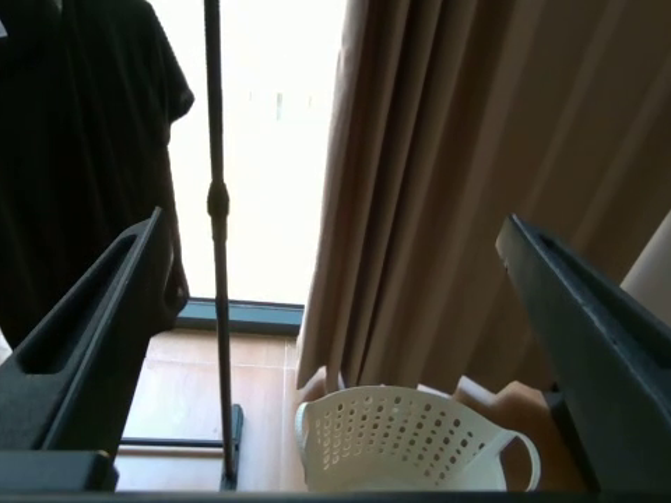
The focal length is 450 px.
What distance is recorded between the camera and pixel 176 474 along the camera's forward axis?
1.11 m

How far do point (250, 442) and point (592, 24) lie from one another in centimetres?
127.1

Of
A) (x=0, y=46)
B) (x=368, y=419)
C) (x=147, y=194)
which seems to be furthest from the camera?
(x=368, y=419)

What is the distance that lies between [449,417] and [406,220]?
472 mm

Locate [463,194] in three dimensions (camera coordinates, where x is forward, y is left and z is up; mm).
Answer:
(1047, -289, 129)

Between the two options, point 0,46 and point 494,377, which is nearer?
point 0,46

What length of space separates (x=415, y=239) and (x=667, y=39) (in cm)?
63.9

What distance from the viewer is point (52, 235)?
69.2 centimetres

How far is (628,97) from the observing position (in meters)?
1.00

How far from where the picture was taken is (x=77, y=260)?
743mm

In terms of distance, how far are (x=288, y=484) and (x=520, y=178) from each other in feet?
3.15

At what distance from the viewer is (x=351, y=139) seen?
3.244 ft

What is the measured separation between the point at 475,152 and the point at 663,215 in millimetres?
534

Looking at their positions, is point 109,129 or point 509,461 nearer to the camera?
point 109,129

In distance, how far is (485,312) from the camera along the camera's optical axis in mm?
1269

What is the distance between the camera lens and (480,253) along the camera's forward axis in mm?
1185

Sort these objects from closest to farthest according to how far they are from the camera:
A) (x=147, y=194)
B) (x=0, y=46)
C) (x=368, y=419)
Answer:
(x=0, y=46) → (x=147, y=194) → (x=368, y=419)

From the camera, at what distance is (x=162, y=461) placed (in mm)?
1129

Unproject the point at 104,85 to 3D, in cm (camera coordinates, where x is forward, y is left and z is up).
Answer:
(66.9, 35.9, 25.8)

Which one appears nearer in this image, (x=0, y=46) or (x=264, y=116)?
(x=0, y=46)

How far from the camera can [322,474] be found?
1027 mm

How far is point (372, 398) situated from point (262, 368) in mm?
494

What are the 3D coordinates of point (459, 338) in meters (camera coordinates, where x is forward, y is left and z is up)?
(1.333, -0.357, -0.253)
